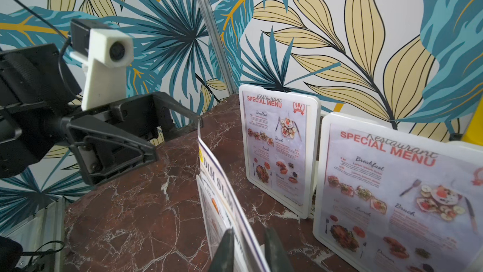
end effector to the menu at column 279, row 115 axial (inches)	9.1
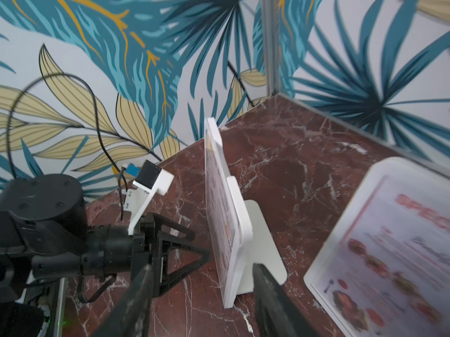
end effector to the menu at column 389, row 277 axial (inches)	1.9
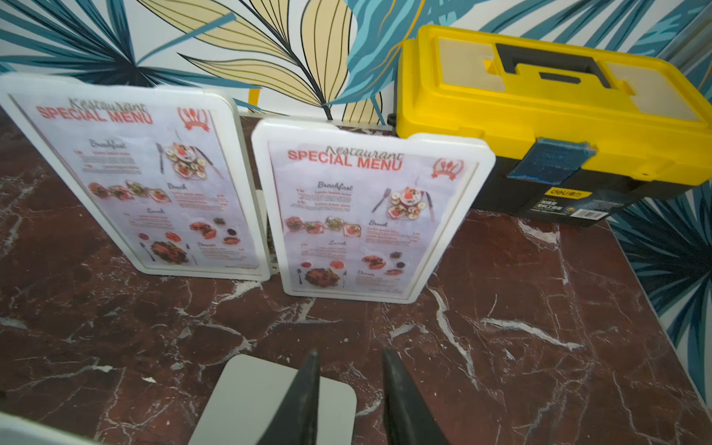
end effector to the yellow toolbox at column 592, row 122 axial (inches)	8.6
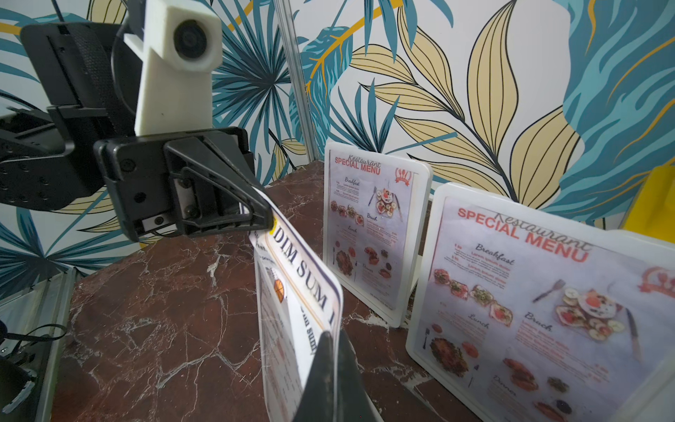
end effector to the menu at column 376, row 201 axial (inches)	8.7
